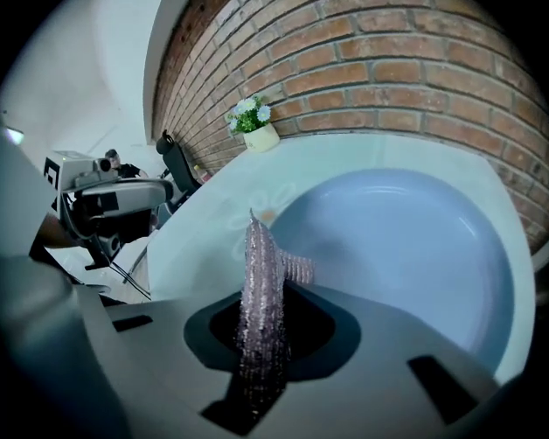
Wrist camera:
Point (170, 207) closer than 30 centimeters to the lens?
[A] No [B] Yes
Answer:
A
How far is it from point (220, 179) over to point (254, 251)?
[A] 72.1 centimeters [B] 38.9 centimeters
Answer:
B
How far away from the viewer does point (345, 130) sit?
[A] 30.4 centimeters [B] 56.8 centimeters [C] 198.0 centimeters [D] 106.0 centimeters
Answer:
A
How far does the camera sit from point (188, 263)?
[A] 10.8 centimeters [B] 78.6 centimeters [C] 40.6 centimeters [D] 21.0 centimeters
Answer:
D
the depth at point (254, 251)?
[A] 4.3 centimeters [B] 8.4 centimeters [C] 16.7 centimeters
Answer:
B
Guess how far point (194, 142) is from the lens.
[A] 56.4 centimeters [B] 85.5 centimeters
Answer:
B
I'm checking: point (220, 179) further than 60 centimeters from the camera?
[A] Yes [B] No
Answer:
B
